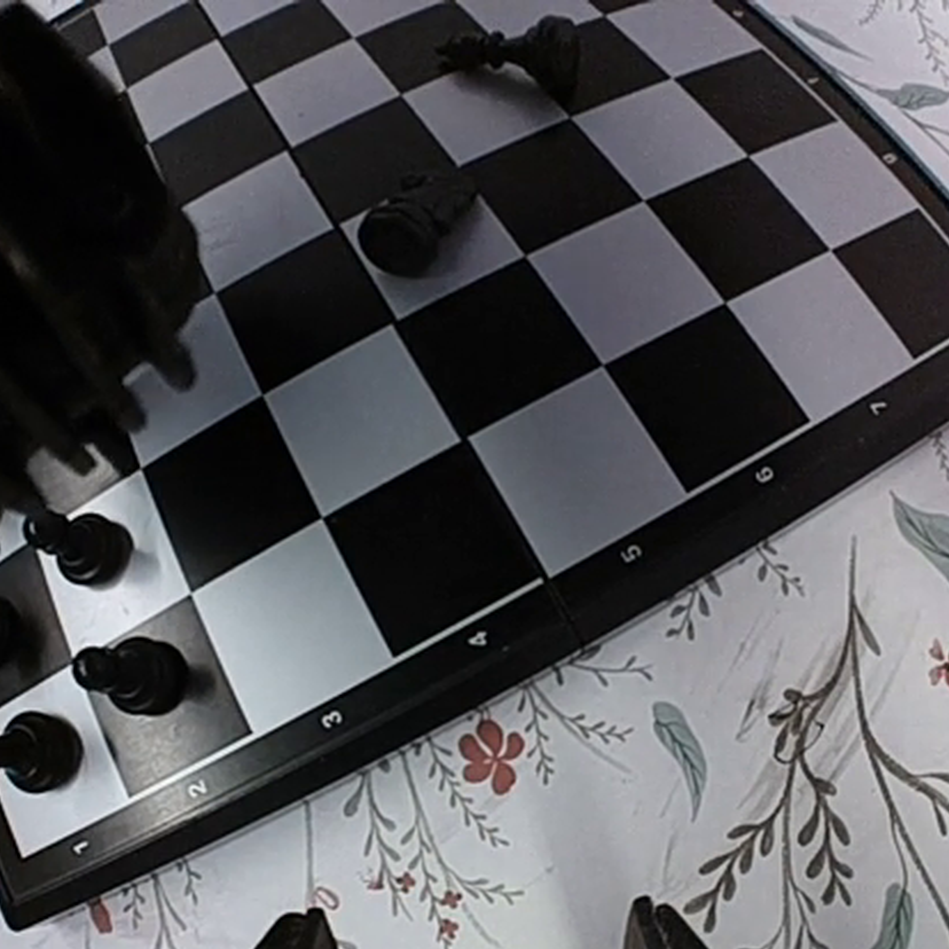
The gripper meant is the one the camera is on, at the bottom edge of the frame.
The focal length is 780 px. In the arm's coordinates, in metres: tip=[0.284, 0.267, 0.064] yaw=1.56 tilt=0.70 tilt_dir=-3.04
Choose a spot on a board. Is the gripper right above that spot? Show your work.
Board: pixel (645, 276)
Going straight down, the gripper lands at: (501, 874)
Offset right in the picture ≈ 0.037 m
Offset up in the picture ≈ 0.122 m
Picture right, in the arm's axes = (cos(yaw), sin(yaw)) = (cos(1.56), sin(1.56)) = (0.011, 1.000)
Picture up, in the arm's axes = (-sin(yaw), cos(yaw)) = (-1.000, 0.011)
Move = offset right × picture right + offset up × picture up = 0.037 × (0.011, 1.000) + 0.122 × (-1.000, 0.011) = (-0.122, 0.038) m
Goal = tip + move = (0.284, 0.267) + (-0.122, 0.038) = (0.162, 0.305) m
Distance to move = √((-0.122)² + 0.038²) = 0.128 m
Lined up (within 0.02 m)? 0.128 ≥ 0.02, so no
